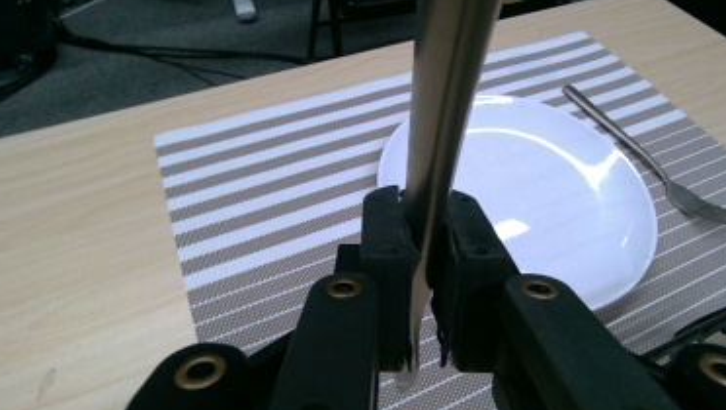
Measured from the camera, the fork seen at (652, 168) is 34 cm away.
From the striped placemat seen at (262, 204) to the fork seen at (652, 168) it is 31 cm.
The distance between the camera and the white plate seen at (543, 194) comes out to 32 cm.
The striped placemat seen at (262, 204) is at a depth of 32 cm.
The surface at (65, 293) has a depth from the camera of 28 cm.
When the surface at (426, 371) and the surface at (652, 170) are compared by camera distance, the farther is the surface at (652, 170).
